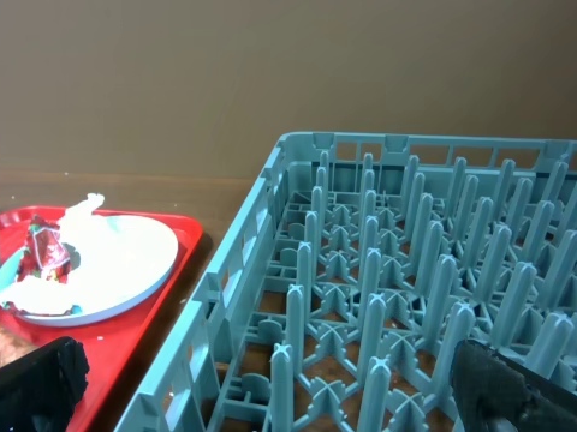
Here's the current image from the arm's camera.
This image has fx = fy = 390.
Prompt: If this image is rotated 90 degrees clockwise, would the carrot end up below or above the gripper?
Response: above

Prompt: Left or right: which direction should I push the red serving tray at column 108, row 337 to widen its gap from the photo's centre line?
Response: left

Prompt: Were the carrot moved across to the gripper's other side, would it appear right of the gripper in the image?
Response: yes

